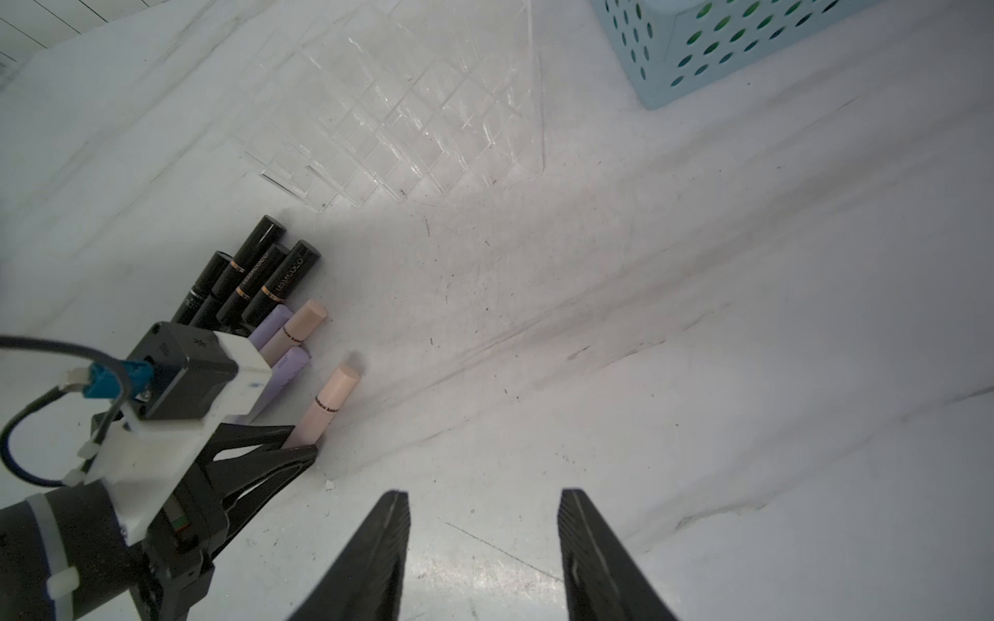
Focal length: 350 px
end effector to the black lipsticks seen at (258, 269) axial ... 21.6 centimeters
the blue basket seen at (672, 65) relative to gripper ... 11.2 centimeters right, 11.8 centimeters up and 18.6 centimeters forward
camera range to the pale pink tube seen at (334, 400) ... 26.6 centimeters
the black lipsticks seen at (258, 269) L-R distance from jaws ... 19.4 centimeters left
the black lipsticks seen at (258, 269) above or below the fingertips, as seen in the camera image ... Above
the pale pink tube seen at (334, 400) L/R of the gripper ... Left
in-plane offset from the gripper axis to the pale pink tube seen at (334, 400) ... 11.5 centimeters left and 8.8 centimeters down
